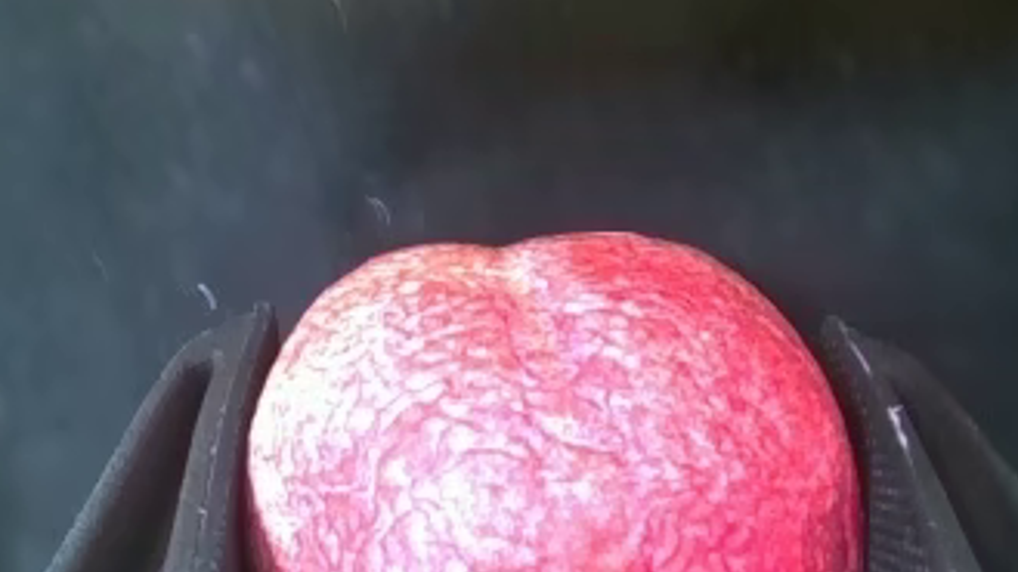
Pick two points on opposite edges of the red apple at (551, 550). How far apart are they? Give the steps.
True span ≈ 6.0 cm
Endpoints: (252, 550), (858, 550)
Span in the image = 858 - 252 = 606 px
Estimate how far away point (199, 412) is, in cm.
11.1
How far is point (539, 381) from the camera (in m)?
0.093
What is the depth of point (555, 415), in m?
0.090
